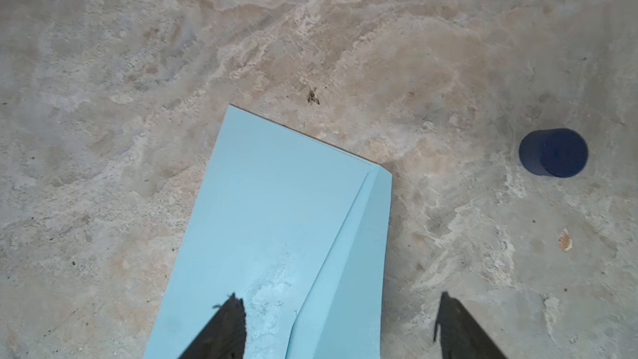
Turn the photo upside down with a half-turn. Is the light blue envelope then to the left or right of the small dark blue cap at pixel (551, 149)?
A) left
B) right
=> B
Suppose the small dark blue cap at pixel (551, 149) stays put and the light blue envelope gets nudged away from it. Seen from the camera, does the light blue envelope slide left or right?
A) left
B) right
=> A
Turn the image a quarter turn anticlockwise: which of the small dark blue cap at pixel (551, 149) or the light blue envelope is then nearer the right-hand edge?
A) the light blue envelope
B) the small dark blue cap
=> A
